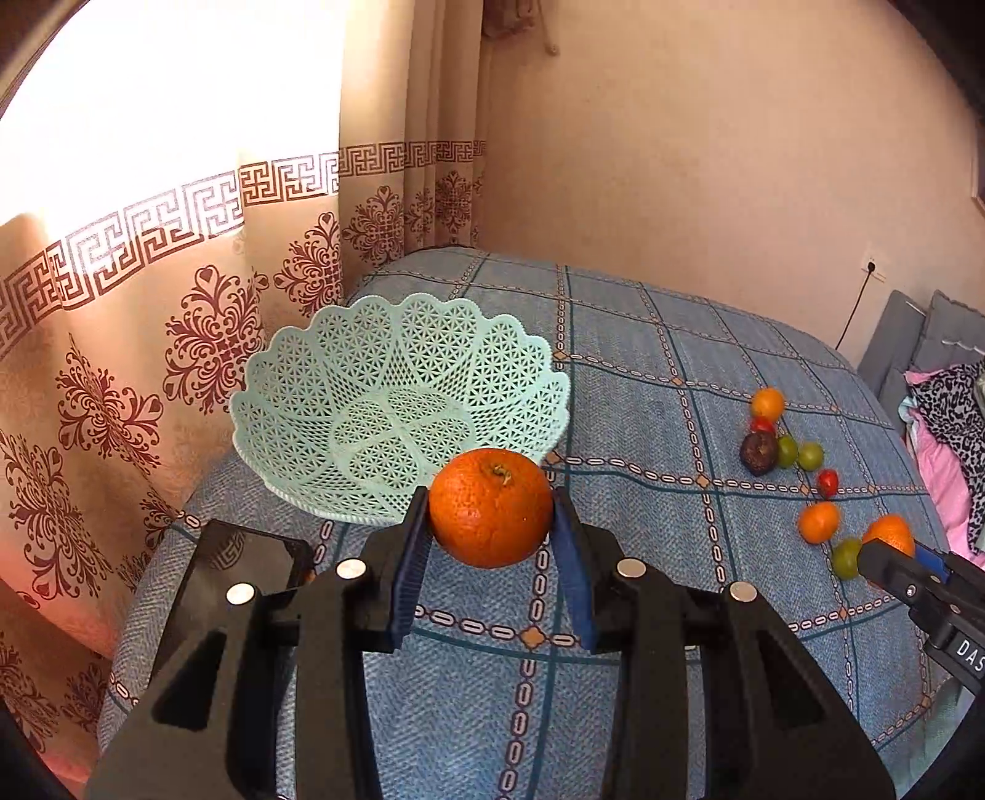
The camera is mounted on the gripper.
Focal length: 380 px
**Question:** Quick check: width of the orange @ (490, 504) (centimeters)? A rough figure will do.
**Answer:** 4 centimeters.

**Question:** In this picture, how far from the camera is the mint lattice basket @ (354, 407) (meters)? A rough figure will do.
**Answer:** 0.28 meters.

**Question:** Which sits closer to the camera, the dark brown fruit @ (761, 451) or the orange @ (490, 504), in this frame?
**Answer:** The orange.

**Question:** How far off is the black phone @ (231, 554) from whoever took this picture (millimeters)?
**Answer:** 170 millimeters.

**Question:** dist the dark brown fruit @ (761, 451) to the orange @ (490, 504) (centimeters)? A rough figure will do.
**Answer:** 28 centimeters.

